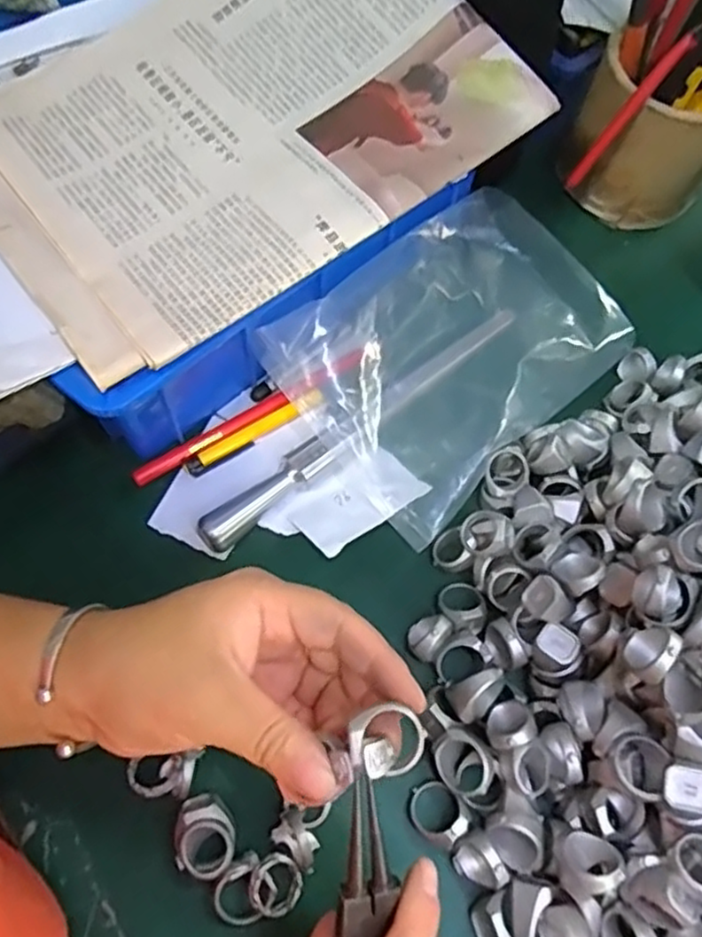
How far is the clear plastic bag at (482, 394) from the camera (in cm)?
39.4
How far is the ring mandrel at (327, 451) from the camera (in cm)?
39.6
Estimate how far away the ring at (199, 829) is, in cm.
30.6
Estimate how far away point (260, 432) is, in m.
0.394
